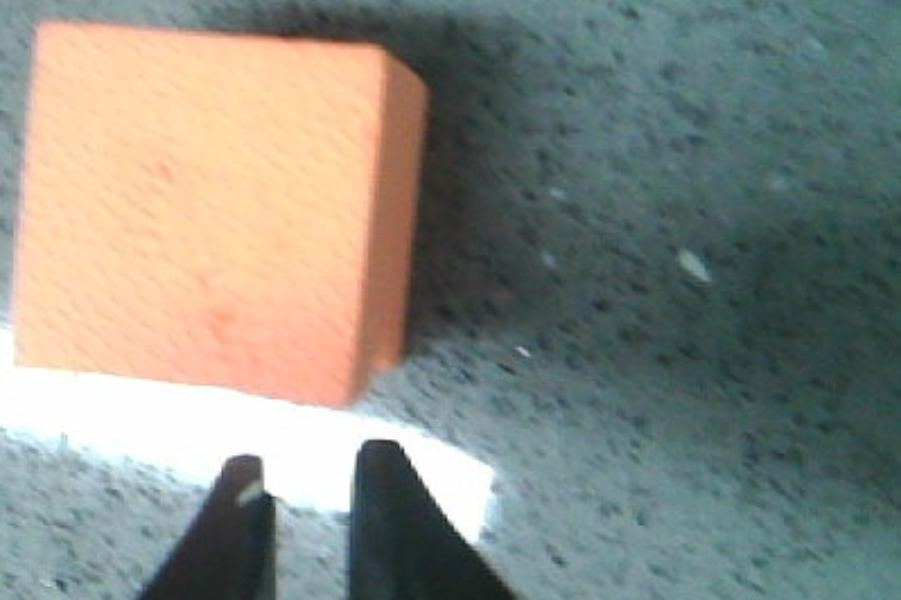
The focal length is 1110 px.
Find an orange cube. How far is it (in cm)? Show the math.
Location: (220, 181)
Endpoints: (202, 381), (234, 35)
Span in pixels = sqrt((234 - 202)**2 + (381 - 35)**2) = 347 px
Real span ~ 5.6 cm
Distance from the camera = focal length * real span / span in pixels = 1110 * 5.6 / 347 = 17.9 cm
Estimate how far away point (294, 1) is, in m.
0.239
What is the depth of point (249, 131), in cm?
17.8
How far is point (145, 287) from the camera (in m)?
0.181
